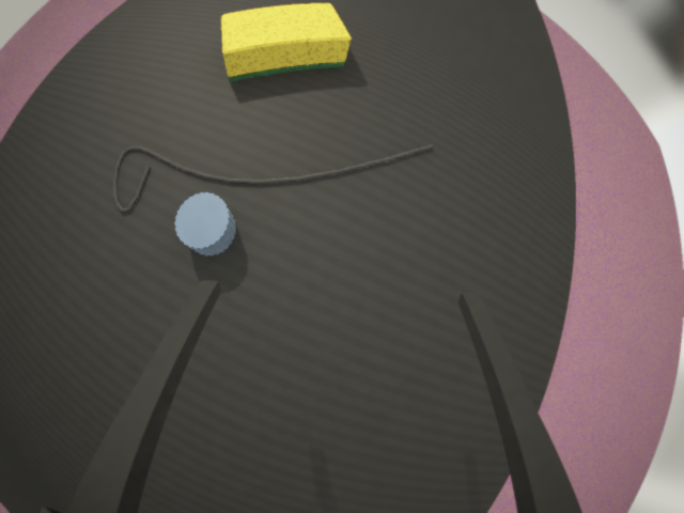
Check whether the point at (434, 402) lies at a greater depth than the point at (445, 17). Reply YES or NO. NO
Check whether the point at (436, 277) lies at a greater depth than the point at (158, 266). Reply YES or NO. YES
Check whether the point at (177, 44) lies at a greater depth than the cap @ (205, 223). Reply YES or NO. YES
Check whether the sponge @ (282, 40) lies at a greater depth than the point at (547, 202). Reply YES or NO. NO
Range to the point at (419, 343)? 0.192 metres
how far away is the cap @ (205, 223) from the sponge @ (282, 40) 0.167 metres
Calculate the distance from the point at (158, 266) to the point at (547, 202). 0.374 metres
